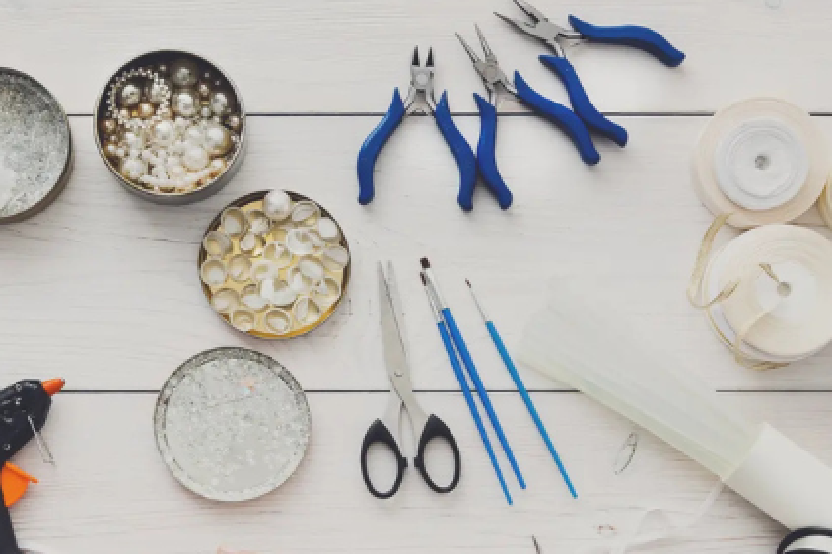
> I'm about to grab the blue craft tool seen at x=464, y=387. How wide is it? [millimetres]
about 6 millimetres
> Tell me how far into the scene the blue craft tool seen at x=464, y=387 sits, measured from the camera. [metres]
about 0.872 metres
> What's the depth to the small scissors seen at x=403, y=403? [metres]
about 0.870 metres
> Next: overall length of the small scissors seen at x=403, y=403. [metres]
about 0.155 metres
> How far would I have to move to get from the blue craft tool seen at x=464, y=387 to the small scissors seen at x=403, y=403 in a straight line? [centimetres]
about 4.2 centimetres
